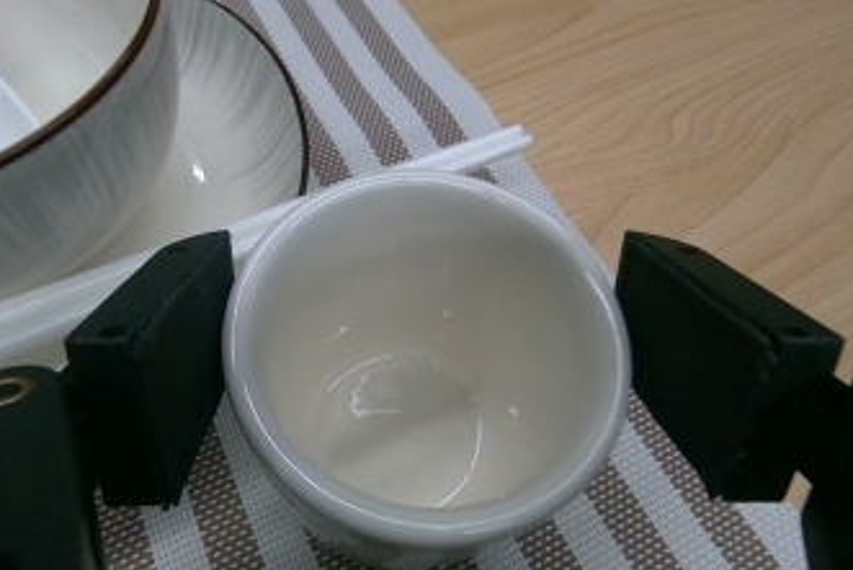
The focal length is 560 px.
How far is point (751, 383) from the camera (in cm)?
7.4
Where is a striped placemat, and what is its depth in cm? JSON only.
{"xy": [642, 540], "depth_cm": 13.9}
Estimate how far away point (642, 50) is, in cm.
24.0
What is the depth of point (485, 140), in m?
0.154
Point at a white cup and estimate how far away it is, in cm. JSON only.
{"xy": [426, 354], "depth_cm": 13.5}
